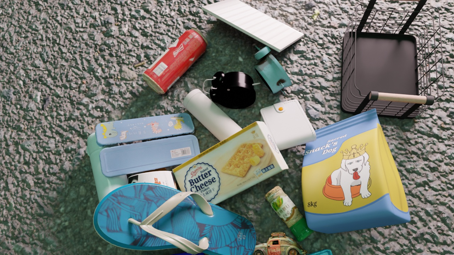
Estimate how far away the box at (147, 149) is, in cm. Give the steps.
Edge pixels: (99, 155), (197, 139)
True size ≈ 21.1 cm
Size in the image = √((197 − 99)² + (155 − 139)²) = 99 px
Focal length ≈ 330 px
Depth = focal length × true size ÷ size in the image = 330 × 21.1 ÷ 99 = 70.3 cm
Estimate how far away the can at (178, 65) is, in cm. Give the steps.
Edge pixels: (149, 87), (202, 34)
True size ≈ 17.5 cm
Size in the image = √((202 − 149)² + (87 − 34)²) = 75 px
Depth = focal length × true size ÷ size in the image = 330 × 17.5 ÷ 75 = 77.0 cm
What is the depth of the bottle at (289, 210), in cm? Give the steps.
Edge pixels: (271, 190), (307, 237)
True size ≈ 11.8 cm
Size in the image = √((307 − 271)² + (237 − 190)²) = 59 px
Depth = focal length × true size ÷ size in the image = 330 × 11.8 ÷ 59 = 66.0 cm
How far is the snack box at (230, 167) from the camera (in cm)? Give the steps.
Edge pixels: (180, 190), (275, 141)
True size ≈ 20.9 cm
Size in the image = √((275 − 180)² + (190 − 141)²) = 107 px
Depth = focal length × true size ÷ size in the image = 330 × 20.9 ÷ 107 = 64.5 cm
